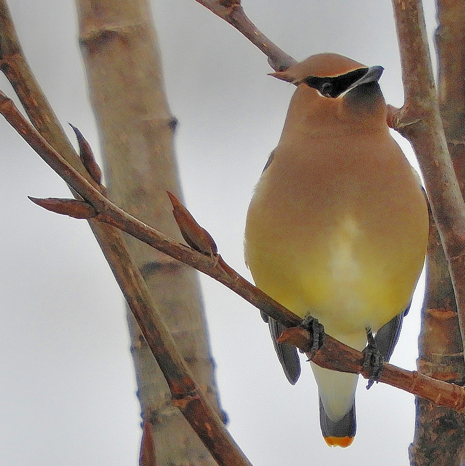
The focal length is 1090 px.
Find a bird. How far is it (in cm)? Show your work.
Pixel: (336, 223)
Endpoints: (331, 53), (341, 444)
Apparent span = √((341 − 331)² + (444 − 53)²) = 391 px
Physical span ≈ 14.0 cm
Depth = focal length × physical span ÷ apparent span = 1090 × 14.0 ÷ 391 = 39.0 cm
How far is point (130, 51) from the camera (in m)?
0.432
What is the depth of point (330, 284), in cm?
39.2
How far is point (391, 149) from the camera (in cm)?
39.5
